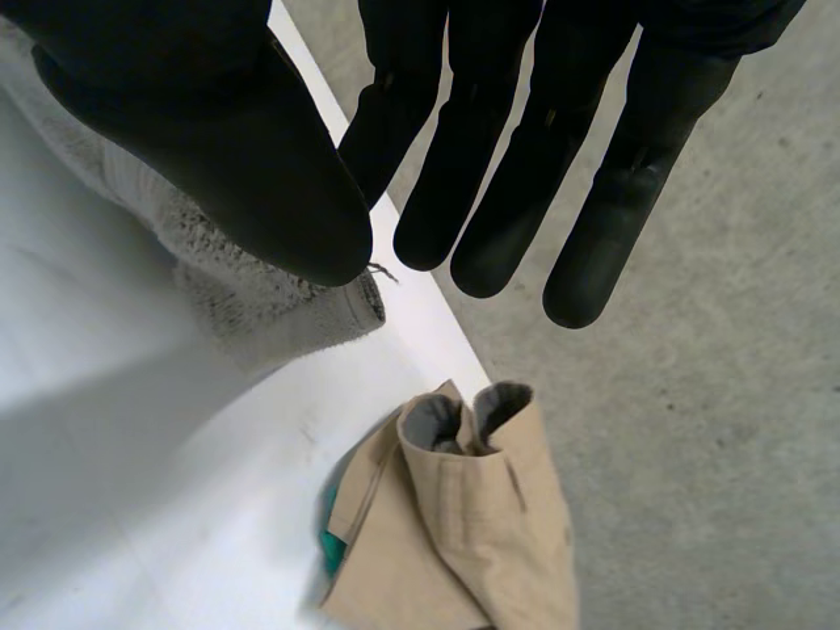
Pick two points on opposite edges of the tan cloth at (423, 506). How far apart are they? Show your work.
Physical size ≈ 17.2 cm
Edge pixels: (336, 506), (565, 506)
Size in the image = 565 - 336 = 229 px
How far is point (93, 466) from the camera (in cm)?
27.5
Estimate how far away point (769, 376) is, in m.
0.62
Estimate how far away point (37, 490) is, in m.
0.25
